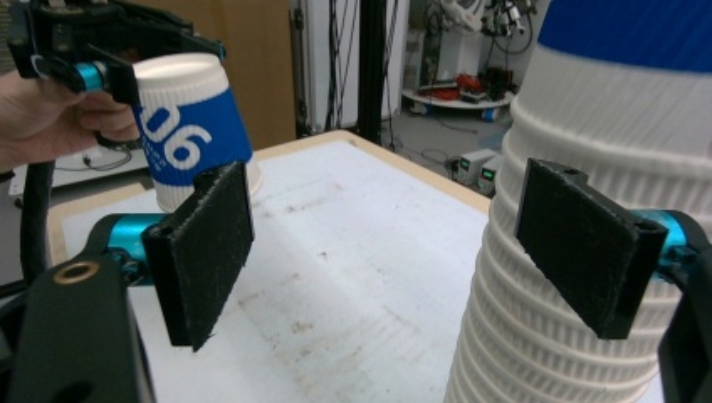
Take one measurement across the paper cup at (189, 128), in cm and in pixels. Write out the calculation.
Actual size ≈ 6.0 cm
Edge pixels: (143, 141), (239, 115)
Apparent size = √((239 − 143)² + (141 − 115)²) = 99 px
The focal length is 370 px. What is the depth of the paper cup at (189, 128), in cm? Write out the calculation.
Distance = focal length × actual size ÷ apparent size = 370 × 6.0 ÷ 99 = 22.4 cm
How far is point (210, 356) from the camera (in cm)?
33.8
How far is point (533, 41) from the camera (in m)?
3.268
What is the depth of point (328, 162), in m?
0.705
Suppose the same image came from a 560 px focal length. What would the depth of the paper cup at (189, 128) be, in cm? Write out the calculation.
Distance = focal length × actual size ÷ apparent size = 560 × 6.0 ÷ 99 = 33.9 cm
